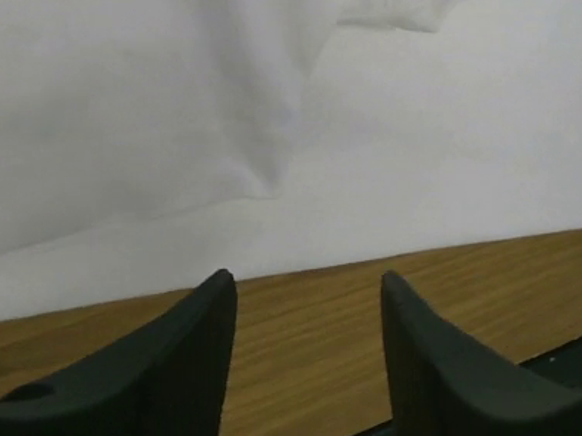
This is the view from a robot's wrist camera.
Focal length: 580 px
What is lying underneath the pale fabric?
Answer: A brown wooden surface.
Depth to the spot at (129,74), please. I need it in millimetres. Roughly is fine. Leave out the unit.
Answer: 171
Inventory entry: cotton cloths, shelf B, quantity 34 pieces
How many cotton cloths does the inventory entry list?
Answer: The entry lists 34 pieces.
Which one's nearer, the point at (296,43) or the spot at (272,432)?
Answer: point at (296,43)
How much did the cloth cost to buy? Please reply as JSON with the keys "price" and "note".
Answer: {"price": null, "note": "The photo can't show what the cloth cost."}
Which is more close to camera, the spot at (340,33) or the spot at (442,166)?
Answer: spot at (340,33)
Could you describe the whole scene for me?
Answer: A piece of plain white or pale grey fabric, with a fold and some shadow, is spread over a brown wooden surface. Two dark gripper fingers reach in from the bottom of the view, and a dark area shows at the lower right.
